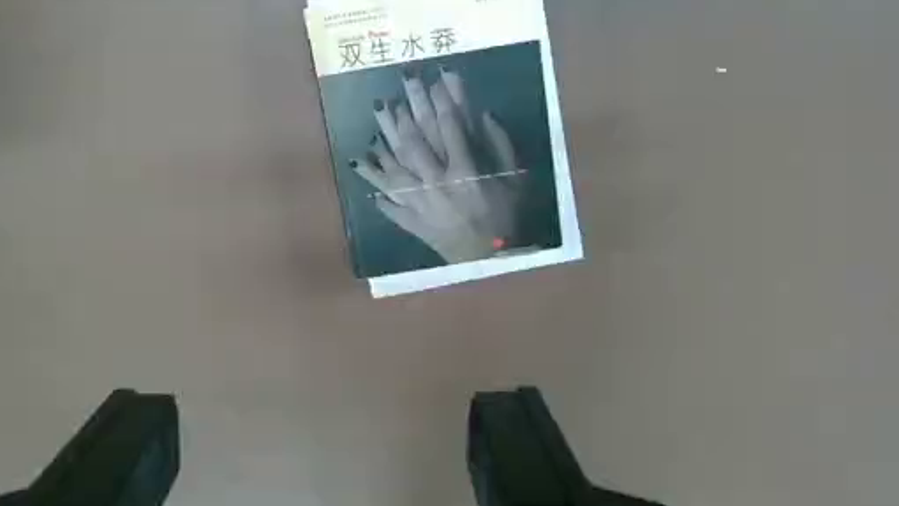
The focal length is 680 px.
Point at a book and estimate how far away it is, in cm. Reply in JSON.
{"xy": [434, 66], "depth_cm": 50.5}
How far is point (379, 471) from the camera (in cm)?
63.2
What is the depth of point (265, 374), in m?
0.61
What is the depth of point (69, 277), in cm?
59.2
